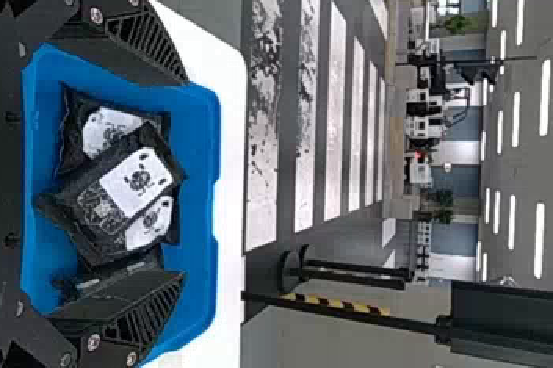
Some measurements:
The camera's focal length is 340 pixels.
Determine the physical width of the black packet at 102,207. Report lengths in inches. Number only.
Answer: 5.2
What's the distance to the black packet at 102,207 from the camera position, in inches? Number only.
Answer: 13.4
